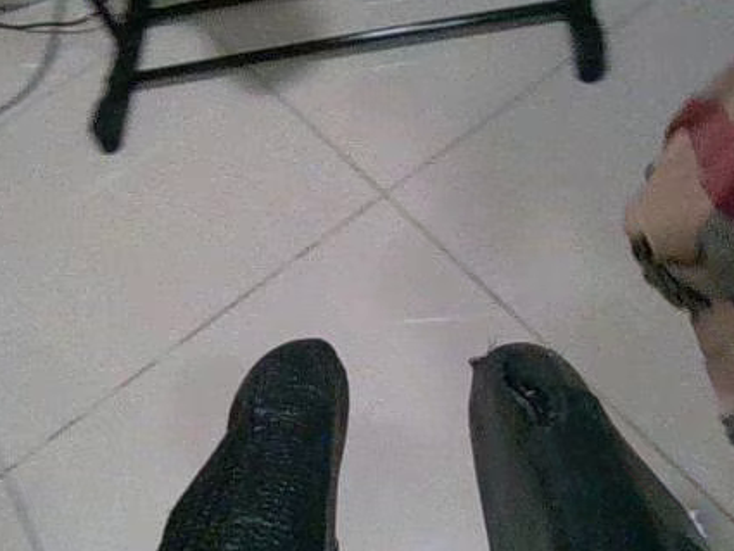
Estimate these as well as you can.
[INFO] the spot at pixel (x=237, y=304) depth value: 910 mm
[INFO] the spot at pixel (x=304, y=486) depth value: 64 mm
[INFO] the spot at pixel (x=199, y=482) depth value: 67 mm
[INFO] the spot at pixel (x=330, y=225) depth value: 947 mm
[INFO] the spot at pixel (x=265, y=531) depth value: 59 mm
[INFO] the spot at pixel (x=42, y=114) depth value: 1186 mm
